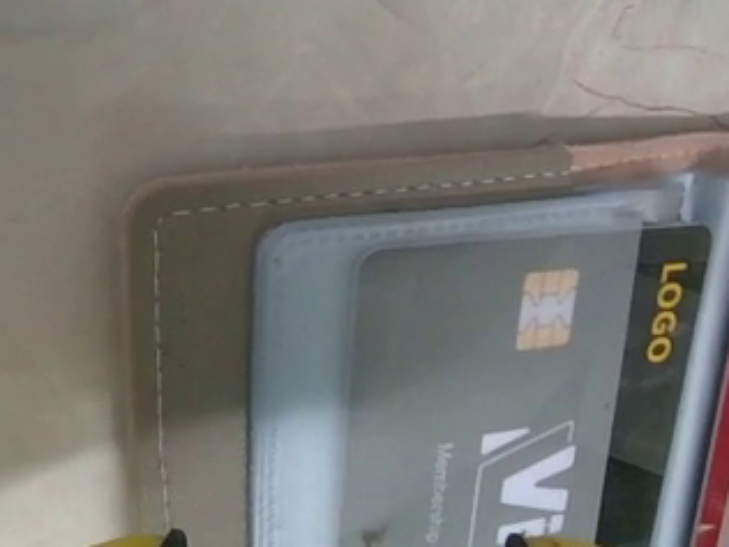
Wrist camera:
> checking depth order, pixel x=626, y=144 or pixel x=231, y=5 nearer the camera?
Pixel x=231, y=5
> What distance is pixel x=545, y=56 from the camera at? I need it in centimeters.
~11.9 cm
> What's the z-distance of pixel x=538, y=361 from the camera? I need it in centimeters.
~12.3 cm
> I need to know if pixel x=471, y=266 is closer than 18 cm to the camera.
Yes
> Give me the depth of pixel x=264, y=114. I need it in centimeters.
~10.4 cm
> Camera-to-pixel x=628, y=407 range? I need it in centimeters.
~13.2 cm
